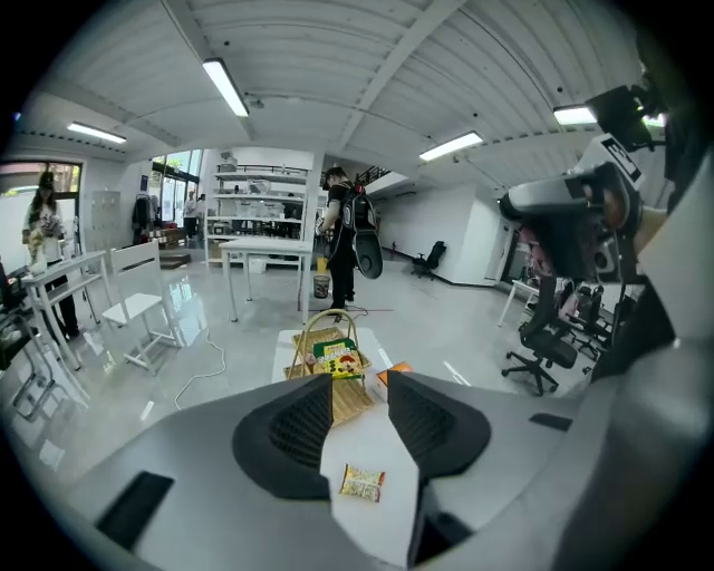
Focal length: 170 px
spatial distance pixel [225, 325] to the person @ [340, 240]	139 centimetres
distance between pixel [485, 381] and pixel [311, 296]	222 centimetres
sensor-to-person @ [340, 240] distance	156 centimetres
